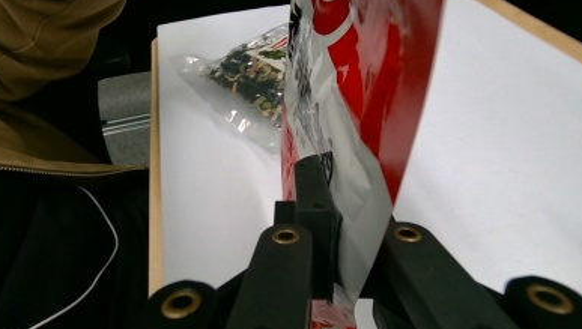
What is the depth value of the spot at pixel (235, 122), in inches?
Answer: The spot at pixel (235, 122) sits about 13.6 in away.
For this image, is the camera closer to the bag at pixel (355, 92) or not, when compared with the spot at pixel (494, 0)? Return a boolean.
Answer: True
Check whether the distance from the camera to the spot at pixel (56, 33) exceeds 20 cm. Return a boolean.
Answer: True
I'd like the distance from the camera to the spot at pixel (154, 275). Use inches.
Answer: Estimated at 9.8 in.
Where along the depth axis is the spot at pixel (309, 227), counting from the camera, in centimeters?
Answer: Somewhere near 7.8 cm.
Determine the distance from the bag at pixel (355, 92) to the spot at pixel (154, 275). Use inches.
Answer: ~9.2 in
